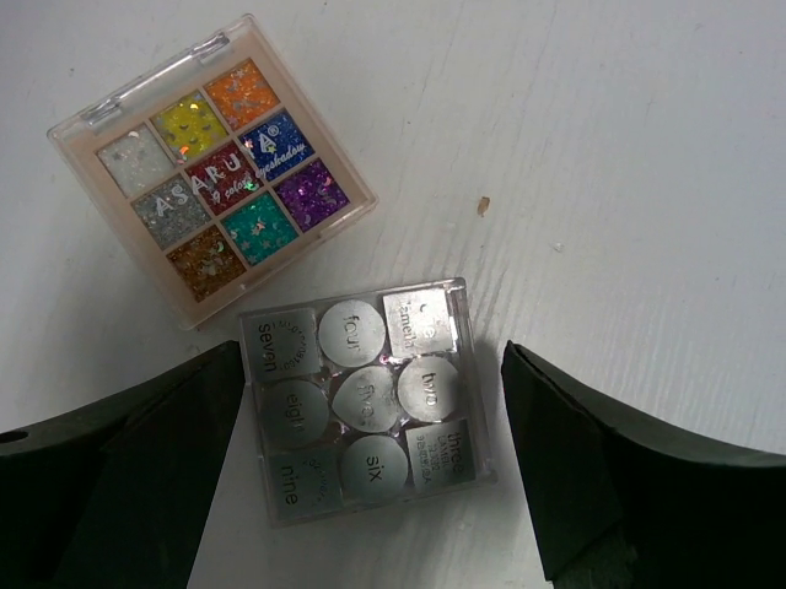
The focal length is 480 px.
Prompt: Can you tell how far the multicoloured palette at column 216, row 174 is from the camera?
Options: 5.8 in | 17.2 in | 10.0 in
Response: 5.8 in

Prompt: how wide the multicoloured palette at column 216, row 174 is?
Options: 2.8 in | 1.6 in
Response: 2.8 in

